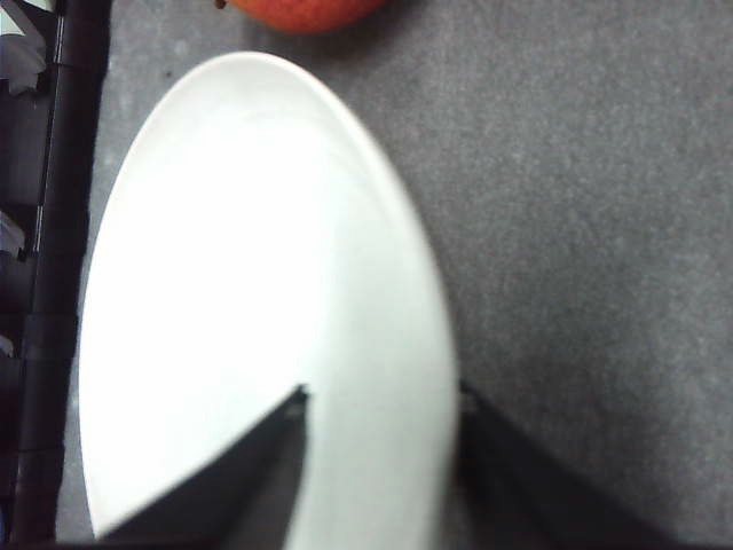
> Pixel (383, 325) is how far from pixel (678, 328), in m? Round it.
~0.08 m
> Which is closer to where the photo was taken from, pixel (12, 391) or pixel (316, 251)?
pixel (316, 251)
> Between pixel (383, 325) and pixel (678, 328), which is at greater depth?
pixel (383, 325)
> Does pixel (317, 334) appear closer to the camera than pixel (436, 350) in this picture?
no
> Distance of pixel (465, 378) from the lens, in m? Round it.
~0.16 m
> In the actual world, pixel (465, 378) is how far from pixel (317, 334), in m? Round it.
~0.05 m
